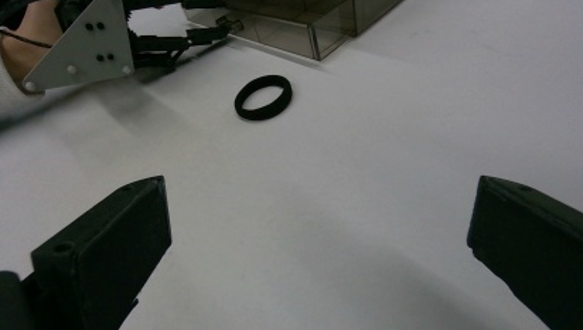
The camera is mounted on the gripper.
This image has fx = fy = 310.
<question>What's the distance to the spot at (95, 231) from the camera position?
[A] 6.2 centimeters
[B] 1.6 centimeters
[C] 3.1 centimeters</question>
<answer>A</answer>
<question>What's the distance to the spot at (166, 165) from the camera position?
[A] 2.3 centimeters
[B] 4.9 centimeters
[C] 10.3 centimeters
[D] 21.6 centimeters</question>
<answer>D</answer>
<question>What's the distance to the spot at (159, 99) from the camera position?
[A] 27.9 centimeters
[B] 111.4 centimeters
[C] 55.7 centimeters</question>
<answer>A</answer>
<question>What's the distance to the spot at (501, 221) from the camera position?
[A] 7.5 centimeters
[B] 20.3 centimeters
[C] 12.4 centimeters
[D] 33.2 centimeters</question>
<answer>A</answer>
